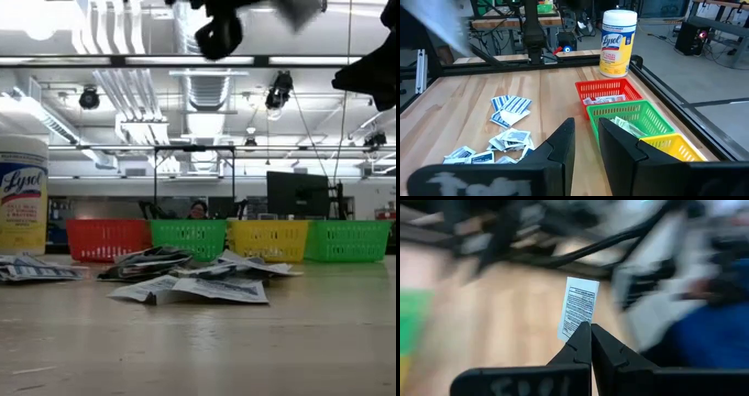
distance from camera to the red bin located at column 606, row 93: 20.8 inches.
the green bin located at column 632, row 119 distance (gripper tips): 14.1 inches.
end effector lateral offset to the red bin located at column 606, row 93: Right by 3.3 inches.
